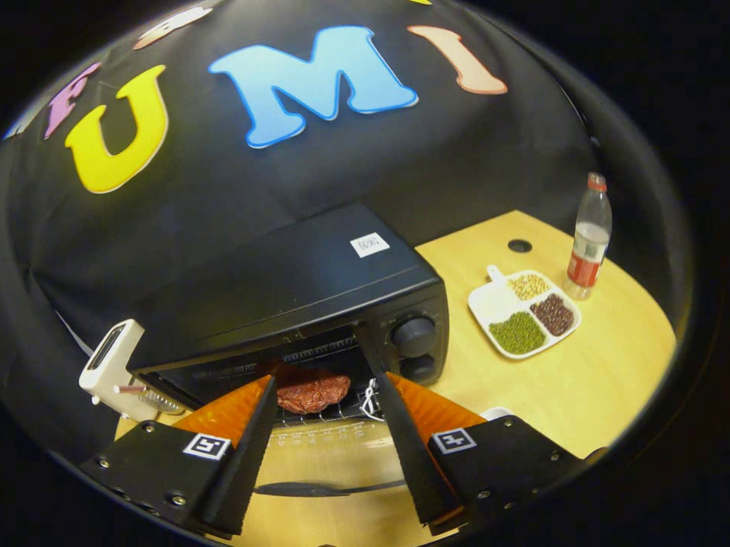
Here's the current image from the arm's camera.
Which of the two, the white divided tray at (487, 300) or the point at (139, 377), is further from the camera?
The white divided tray at (487, 300) is farther.

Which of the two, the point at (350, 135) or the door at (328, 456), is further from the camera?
The point at (350, 135) is farther.

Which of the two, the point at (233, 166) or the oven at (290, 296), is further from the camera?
The point at (233, 166) is farther.

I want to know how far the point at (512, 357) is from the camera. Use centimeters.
It's 26.2 centimeters away.

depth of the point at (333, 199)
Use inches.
I'd say 19.3 inches.

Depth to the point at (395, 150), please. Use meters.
Roughly 0.463 meters.

